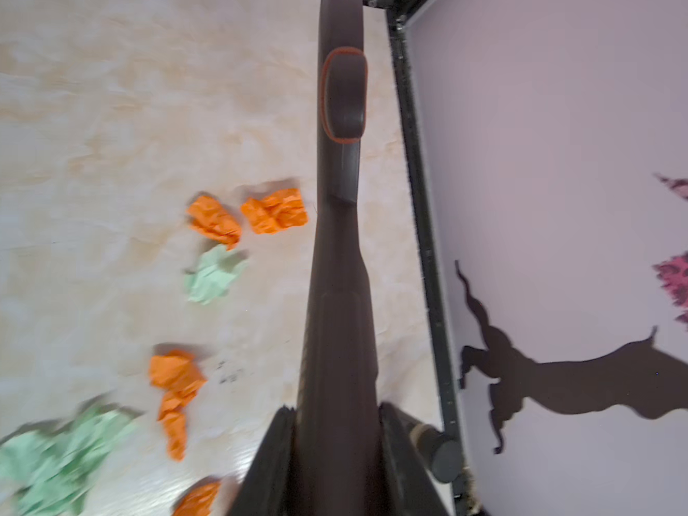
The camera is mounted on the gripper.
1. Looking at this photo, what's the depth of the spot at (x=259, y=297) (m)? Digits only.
0.383
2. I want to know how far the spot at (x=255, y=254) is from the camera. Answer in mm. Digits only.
381
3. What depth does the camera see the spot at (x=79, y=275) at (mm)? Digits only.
312
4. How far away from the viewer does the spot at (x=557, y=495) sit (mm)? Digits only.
441
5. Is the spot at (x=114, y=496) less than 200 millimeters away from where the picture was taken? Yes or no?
No.
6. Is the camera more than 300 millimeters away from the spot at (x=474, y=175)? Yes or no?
Yes.
